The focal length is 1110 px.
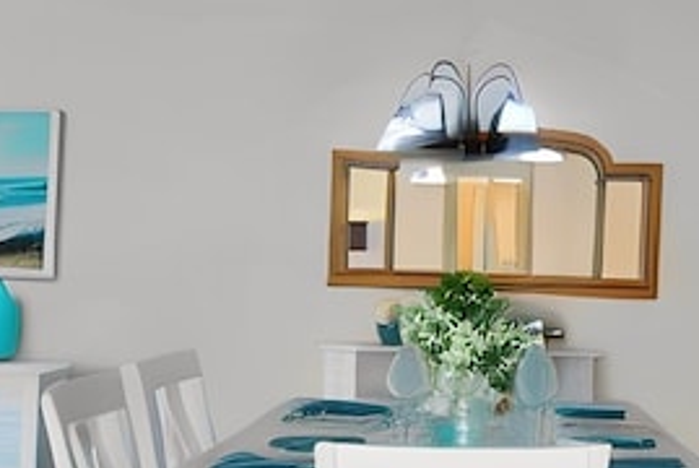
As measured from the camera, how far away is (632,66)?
4360mm

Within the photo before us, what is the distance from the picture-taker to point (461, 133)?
9.82 ft

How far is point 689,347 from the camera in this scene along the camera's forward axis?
4.28m

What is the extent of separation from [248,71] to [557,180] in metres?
1.34

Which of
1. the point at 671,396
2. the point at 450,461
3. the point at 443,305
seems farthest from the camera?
the point at 671,396

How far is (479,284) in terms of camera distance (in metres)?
2.74

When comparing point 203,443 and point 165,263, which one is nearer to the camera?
point 203,443

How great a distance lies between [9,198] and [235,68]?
1063 millimetres

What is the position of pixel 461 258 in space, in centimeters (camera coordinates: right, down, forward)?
(45, 10, 443)

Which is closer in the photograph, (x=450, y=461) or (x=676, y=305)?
(x=450, y=461)

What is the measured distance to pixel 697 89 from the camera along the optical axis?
170 inches

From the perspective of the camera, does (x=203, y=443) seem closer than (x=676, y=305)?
Yes

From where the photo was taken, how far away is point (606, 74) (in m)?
4.38

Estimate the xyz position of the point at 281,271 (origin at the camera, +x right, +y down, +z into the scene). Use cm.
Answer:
(-27, 15, 455)

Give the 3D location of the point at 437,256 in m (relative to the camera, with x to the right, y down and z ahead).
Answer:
(0.36, 0.09, 4.46)

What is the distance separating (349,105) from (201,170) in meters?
0.66

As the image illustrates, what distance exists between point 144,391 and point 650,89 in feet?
7.97

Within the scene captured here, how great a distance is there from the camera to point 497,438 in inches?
102

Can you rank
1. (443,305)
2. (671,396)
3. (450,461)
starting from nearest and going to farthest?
(450,461) → (443,305) → (671,396)

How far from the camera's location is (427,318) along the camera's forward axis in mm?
2715

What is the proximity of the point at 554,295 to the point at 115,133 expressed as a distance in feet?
6.25

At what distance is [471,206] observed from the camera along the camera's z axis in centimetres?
444

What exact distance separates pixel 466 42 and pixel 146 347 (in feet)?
5.89
